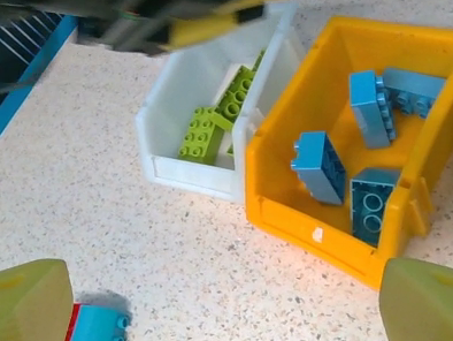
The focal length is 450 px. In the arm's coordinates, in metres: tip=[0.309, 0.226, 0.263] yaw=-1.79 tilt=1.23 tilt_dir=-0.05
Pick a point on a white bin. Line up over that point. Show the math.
White bin: at (197, 74)
Going straight down, the gripper lands: below the picture
Offset right in the picture ~ -0.125 m
Offset up in the picture ~ 0.309 m
Picture right, in the arm's axes = (cos(yaw), sin(yaw)) = (cos(-1.79), sin(-1.79)) = (-0.217, -0.976)
Picture up, in the arm's axes = (-sin(yaw), cos(yaw)) = (0.976, -0.217)
Move = offset right * picture right + offset up * picture up = -0.125 * (-0.217, -0.976) + 0.309 * (0.976, -0.217) = (0.329, 0.055) m
Target = tip + move = (0.309, 0.226) + (0.329, 0.055) = (0.638, 0.281) m
Length of the move = sqrt(0.329**2 + 0.055**2) = 0.334 m
Lined up already (within 0.02 m)? 0.334 >= 0.02, so no
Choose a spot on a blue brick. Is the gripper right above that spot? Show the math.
Blue brick: at (320, 167)
Going straight down, the gripper lands: below the picture
Offset right in the picture ~ -0.013 m
Offset up in the picture ~ 0.146 m
Picture right, in the arm's axes = (cos(yaw), sin(yaw)) = (cos(-1.79), sin(-1.79)) = (-0.217, -0.976)
Picture up, in the arm's axes = (-sin(yaw), cos(yaw)) = (0.976, -0.217)
Move = offset right * picture right + offset up * picture up = -0.013 * (-0.217, -0.976) + 0.146 * (0.976, -0.217) = (0.145, -0.019) m
Target = tip + move = (0.309, 0.226) + (0.145, -0.019) = (0.454, 0.207) m
Length of the move = sqrt(0.145**2 + (-0.019)**2) = 0.146 m
Lined up (within 0.02 m)? 0.146 >= 0.02, so no
